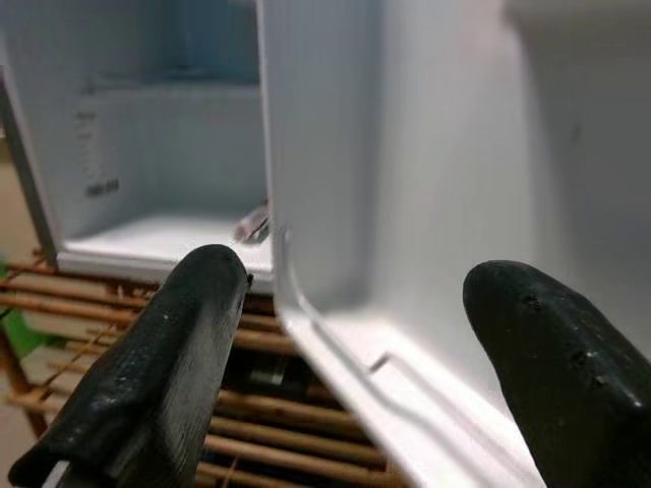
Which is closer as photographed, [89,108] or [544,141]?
[544,141]

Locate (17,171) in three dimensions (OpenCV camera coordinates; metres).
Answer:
(-0.367, -0.080, 0.488)

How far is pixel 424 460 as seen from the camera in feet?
0.62

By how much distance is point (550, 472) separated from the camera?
71 mm

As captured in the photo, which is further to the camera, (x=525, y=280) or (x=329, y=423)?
(x=329, y=423)

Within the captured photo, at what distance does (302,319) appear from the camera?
0.959 ft

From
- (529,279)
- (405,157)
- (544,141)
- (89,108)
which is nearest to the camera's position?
(529,279)

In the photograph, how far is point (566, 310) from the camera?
70mm

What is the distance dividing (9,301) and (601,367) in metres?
0.62

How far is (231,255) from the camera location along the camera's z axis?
99 millimetres

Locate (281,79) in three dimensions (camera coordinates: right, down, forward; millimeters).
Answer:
(-29, -106, 273)

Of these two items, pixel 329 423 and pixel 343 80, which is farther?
pixel 329 423

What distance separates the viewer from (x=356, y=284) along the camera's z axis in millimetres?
317

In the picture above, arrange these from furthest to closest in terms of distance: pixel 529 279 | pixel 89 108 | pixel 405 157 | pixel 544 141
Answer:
pixel 89 108 → pixel 405 157 → pixel 544 141 → pixel 529 279

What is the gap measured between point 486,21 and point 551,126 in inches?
2.29

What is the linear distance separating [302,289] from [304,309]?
2.1cm

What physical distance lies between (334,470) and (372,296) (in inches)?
12.31

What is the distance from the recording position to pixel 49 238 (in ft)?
1.72

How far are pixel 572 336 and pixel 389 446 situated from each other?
0.513 ft

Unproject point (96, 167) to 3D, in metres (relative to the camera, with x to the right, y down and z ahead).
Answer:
(-0.316, -0.098, 0.564)

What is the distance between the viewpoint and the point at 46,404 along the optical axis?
0.60m

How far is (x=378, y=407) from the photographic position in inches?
8.57

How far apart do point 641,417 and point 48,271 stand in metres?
0.65
